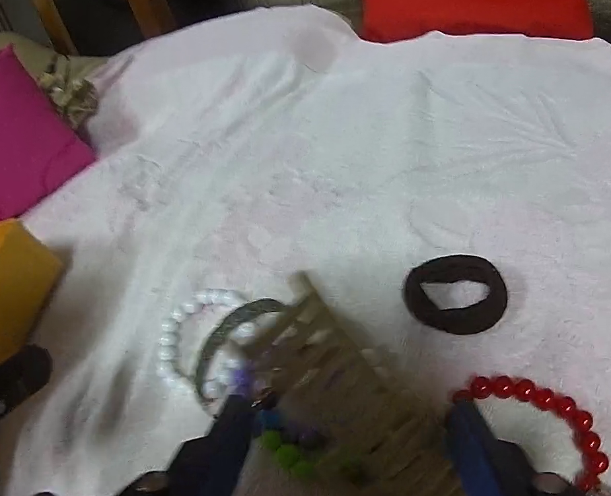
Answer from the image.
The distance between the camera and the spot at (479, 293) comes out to 177 mm.
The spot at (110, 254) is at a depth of 311 mm.
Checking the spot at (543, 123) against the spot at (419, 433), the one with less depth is the spot at (419, 433).
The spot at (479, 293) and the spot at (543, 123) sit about 180 mm from each other.
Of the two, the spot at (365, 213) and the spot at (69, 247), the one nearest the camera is the spot at (365, 213).
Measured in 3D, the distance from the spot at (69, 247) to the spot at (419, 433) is 359 mm.
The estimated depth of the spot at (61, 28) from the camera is 859 mm.
